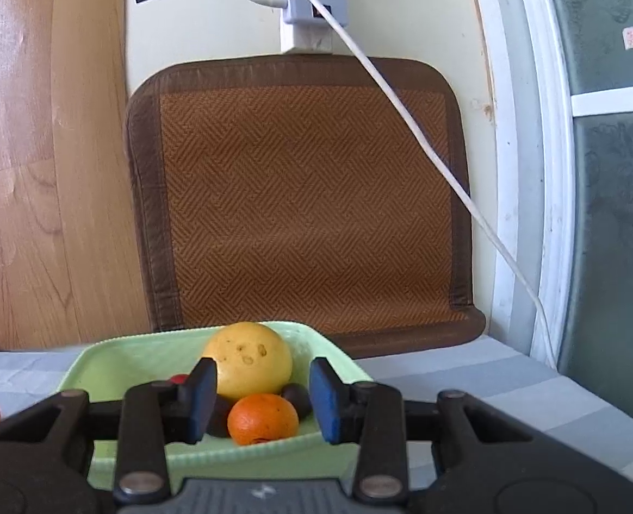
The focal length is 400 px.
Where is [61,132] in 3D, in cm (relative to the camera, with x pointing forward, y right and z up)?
(36.5, -27.3, 14.1)

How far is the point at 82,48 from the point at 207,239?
267 mm

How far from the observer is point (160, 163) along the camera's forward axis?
37.9 centimetres

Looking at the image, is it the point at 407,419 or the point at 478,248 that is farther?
the point at 478,248

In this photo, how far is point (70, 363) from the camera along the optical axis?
363 mm

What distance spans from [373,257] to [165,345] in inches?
9.81

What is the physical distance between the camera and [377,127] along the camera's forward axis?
0.425 m

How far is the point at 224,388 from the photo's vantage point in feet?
0.808

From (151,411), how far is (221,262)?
343 mm

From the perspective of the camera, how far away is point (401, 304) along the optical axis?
476 mm

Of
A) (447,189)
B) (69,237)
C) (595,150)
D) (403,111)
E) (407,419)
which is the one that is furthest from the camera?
(447,189)

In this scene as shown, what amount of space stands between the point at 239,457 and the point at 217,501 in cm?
11.1

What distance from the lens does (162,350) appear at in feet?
0.953

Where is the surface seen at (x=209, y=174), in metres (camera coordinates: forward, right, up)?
(0.395, -0.107, 0.084)

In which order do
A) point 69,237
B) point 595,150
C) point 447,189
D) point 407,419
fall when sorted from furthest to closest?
point 447,189
point 69,237
point 595,150
point 407,419

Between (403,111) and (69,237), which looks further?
(69,237)

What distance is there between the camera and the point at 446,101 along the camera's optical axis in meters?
0.449

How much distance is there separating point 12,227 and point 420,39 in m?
0.539

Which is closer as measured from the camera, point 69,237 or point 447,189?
point 69,237

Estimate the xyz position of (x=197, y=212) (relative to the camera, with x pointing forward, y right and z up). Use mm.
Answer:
(402, -121, 46)

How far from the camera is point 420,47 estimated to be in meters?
0.445

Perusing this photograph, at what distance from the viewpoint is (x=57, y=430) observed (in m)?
0.062

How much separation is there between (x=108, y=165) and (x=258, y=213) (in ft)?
0.559
